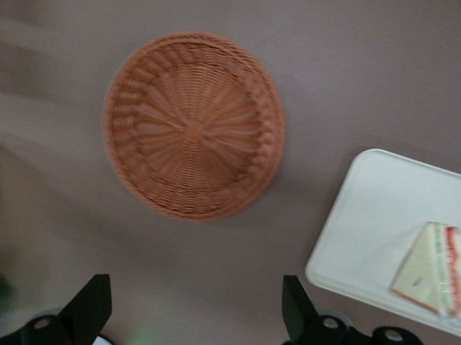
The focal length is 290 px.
EE-frame delta to the basket at <194, 119>: 31 mm to the left, then 107 mm up, then 357 mm forward
